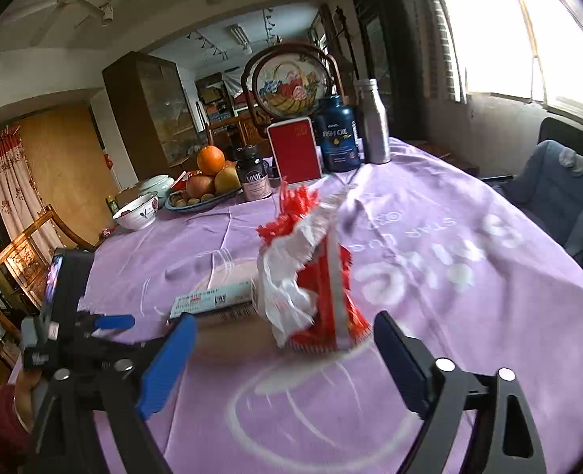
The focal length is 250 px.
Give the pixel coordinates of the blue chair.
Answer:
[564,192]

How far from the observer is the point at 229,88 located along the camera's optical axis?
171.88 inches

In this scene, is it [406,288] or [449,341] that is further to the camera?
[406,288]

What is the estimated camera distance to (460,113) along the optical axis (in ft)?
3.49

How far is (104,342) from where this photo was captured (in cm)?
15.2

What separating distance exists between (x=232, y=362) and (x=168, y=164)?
2.46 m

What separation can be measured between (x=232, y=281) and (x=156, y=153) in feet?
7.80

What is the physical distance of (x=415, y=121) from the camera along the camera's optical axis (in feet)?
4.84

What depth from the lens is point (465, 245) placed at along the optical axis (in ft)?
0.82

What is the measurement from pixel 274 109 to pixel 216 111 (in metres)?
4.91

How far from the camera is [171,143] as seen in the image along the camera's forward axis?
2.38 meters

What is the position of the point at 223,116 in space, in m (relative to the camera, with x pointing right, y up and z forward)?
(-1.425, 2.598, 4.668)

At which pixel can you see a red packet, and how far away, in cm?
(324, 295), 19.0 cm

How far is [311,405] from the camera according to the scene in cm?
15.1

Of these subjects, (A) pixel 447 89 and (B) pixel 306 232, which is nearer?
(B) pixel 306 232

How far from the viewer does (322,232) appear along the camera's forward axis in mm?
196

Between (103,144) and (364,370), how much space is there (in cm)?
289.6

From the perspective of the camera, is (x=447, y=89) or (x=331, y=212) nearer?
(x=331, y=212)

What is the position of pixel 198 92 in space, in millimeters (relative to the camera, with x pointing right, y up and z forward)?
(-1951, 3101, 4309)
